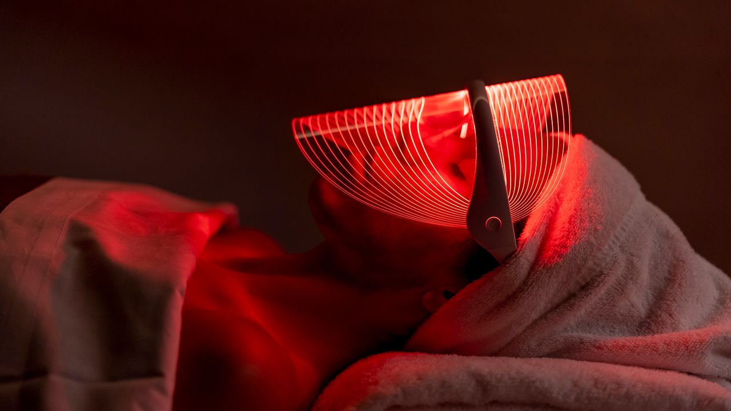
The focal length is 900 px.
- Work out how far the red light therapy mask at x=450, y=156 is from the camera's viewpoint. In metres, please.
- 0.719 m
